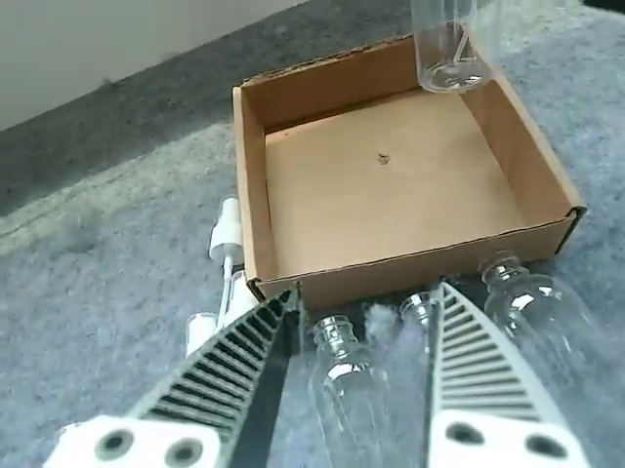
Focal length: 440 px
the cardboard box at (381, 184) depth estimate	26.9cm
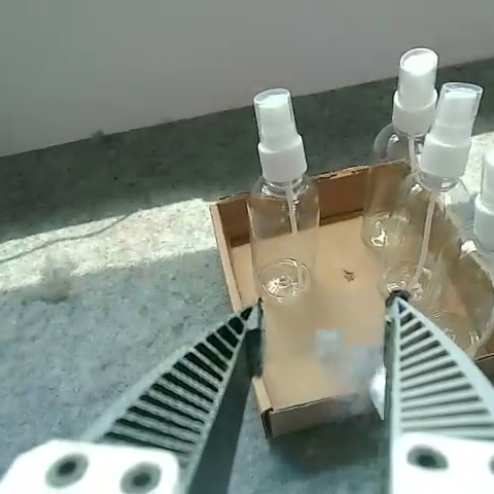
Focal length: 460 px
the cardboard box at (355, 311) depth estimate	30.5cm
